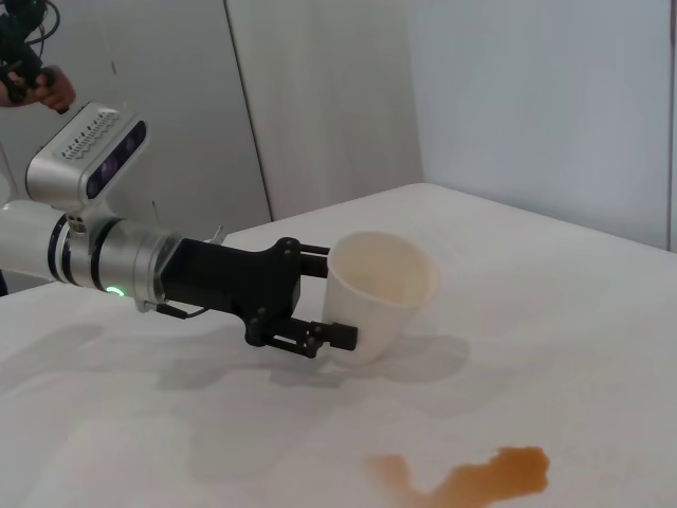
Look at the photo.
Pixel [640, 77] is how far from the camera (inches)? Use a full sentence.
In camera coordinates, pixel [640, 77] has a depth of 21.6 in.
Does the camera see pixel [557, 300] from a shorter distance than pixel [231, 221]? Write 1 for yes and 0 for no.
1
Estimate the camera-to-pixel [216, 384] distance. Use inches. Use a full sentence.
Pixel [216, 384] is at a depth of 18.5 in.
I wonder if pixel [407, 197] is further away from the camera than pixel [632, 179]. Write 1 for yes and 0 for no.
1
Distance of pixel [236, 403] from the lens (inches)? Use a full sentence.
Pixel [236, 403] sits 17.4 in from the camera.
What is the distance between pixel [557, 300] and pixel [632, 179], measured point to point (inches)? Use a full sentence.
distance from pixel [557, 300] to pixel [632, 179] is roughly 6.2 in
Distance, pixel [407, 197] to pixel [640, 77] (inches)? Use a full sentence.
In the real scene, pixel [407, 197] and pixel [640, 77] are separated by 14.2 in, point to point.
